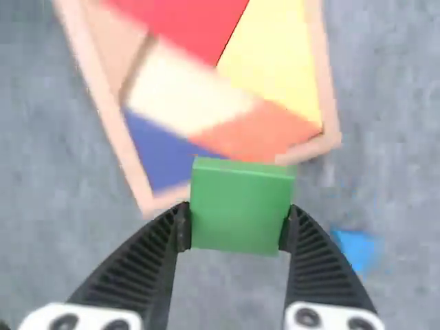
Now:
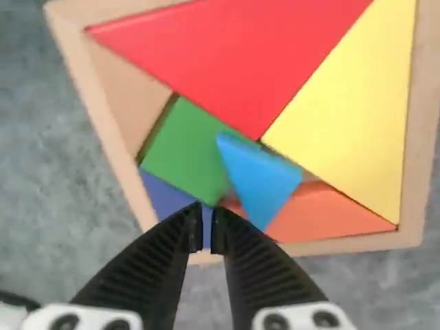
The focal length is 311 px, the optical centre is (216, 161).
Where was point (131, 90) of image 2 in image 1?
[114, 39]
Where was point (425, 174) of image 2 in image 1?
[326, 78]
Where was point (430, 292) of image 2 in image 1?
[363, 191]
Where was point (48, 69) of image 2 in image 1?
[41, 37]
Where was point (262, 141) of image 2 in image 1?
[216, 66]
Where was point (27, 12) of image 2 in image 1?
out of view
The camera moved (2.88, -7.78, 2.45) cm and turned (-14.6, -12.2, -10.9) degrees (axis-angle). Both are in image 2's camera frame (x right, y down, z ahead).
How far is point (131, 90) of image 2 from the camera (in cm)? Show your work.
In image 1: (114, 39)
Lens distortion: small
Without the rotation = (114, 39) rotated by (14.6, 12.2, 10.9) degrees = (209, -71)
Shift in y = -71 - 90 = -161 px
Pixels from centre = -71 - 161 = -232 px
Depth = (focal length × move down - pixels from centre × move ahead) / shift = (311 × (-7.78) - (-232) × 2.45) / (-161) = (-2419.58 - (-568.4)) / (-161) = -1851.18 / (-161) = 11.5 cm
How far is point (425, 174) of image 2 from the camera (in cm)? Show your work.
In image 1: (326, 78)
Lens distortion: small
Without the rotation = (326, 78) rotated by (14.6, 12.2, 10.9) degrees = (452, 4)
Shift in y = 4 - 174 = -170 px
Pixels from centre = 4 - 161 = -157 px
Depth = (focal length × move down - pixels from centre × move ahead) / shift = (311 × (-7.78) - (-157) × 2.45) / (-170) = (-2419.58 - (-384.65)) / (-170) = -2034.93 / (-170) = 12.0 cm
